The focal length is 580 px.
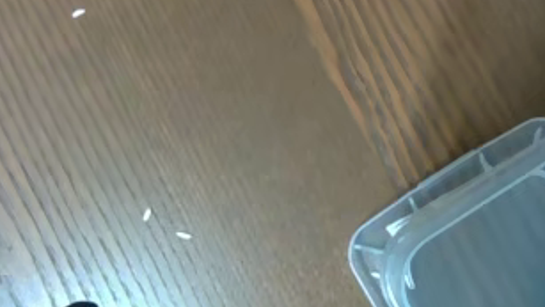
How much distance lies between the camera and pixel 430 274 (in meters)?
0.303

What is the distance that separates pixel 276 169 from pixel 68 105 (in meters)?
0.114

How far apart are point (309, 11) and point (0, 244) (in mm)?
200

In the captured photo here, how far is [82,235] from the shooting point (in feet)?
1.040

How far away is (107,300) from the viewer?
0.313 metres

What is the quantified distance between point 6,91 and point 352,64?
0.183m

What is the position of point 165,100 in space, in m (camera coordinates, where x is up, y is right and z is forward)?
(0.029, -0.055, 0.323)

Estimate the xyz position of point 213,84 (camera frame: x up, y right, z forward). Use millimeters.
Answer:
(38, -30, 322)

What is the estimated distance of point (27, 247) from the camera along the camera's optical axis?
317mm

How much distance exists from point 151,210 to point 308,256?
85 mm

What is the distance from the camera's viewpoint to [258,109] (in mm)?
320

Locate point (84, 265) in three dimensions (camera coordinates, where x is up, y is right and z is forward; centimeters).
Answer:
(-5.6, -9.3, 31.5)

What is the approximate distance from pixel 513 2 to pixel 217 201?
0.675ft

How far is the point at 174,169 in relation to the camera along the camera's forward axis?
31.8cm

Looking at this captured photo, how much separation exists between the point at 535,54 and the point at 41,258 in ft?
0.952

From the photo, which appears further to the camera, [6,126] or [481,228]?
[6,126]

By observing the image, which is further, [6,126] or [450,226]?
[6,126]

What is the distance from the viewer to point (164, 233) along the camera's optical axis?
1.034 ft

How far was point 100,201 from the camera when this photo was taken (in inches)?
12.53

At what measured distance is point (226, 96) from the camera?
321 mm
